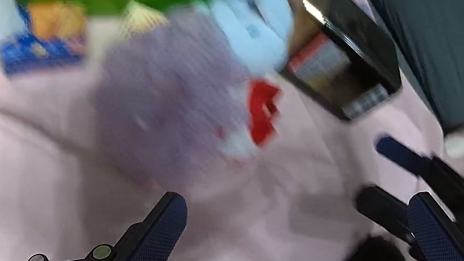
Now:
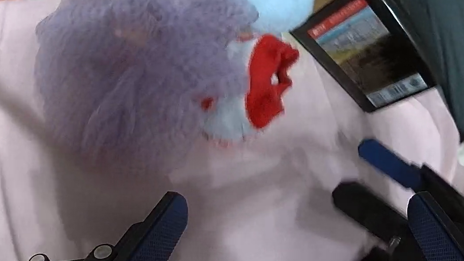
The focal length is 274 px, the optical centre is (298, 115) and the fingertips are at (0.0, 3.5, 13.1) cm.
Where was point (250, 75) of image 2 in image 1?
[248, 109]
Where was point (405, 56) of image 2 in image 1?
[366, 74]
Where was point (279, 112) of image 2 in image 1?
[274, 134]
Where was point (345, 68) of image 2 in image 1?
[321, 91]
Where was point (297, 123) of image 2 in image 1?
[289, 141]
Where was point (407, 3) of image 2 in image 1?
[364, 30]
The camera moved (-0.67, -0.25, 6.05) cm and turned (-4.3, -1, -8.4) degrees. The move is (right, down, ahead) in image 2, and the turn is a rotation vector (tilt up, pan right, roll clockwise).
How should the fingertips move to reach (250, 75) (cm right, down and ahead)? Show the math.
In image 1: (248, 109)
Lens distortion: small
Without the rotation = (248, 109) rotated by (4.3, 1, 8.4) degrees = (256, 82)
Parallax in y = 82 - 75 = 7 px, too small to triangulate
Depth ≈ 14.1 cm
Right of the camera = (x - centre x) × depth / focal length = (250 - 298) × 14.1 / 274 = -2.5 cm
Down from the camera = (y - centre y) × depth / focal length = (75 - 115) × 14.1 / 274 = -2.1 cm
Offset = (right, down, depth) - fingertips = (-2.5, -2.1, 14.1) - (0.0, 3.5, 13.1) = (-2.5, -5.6, 1.0) cm
Between the fingers? no
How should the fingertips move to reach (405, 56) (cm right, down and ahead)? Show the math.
In image 1: (366, 74)
Lens distortion: too large to triangulate
Depth ≈ 22.0 cm
Right of the camera ≈ 9.3 cm
Down from the camera ≈ -5.1 cm
Offset = (right, down, depth) - fingertips = (9.3, -5.1, 22.0) - (0.0, 3.5, 13.1) = (9.3, -8.6, 8.9) cm
Between the fingers? no
